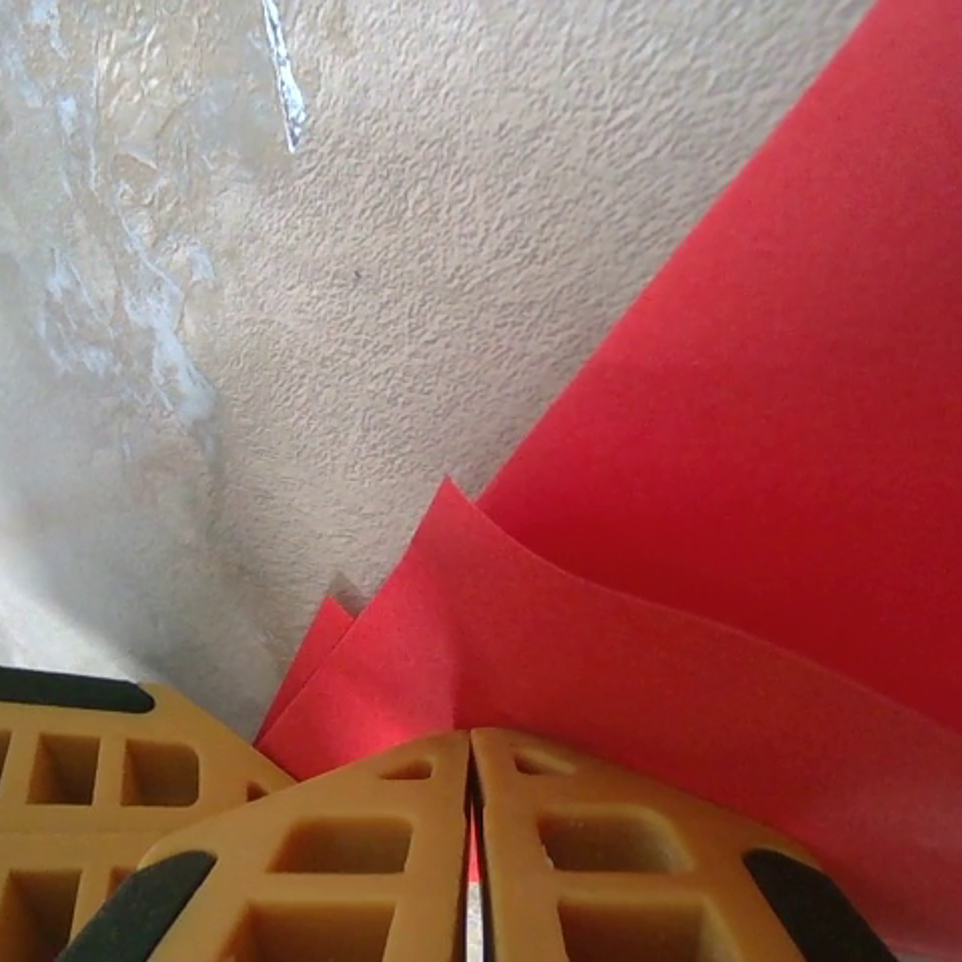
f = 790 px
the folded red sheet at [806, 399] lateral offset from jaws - 2.1 cm right
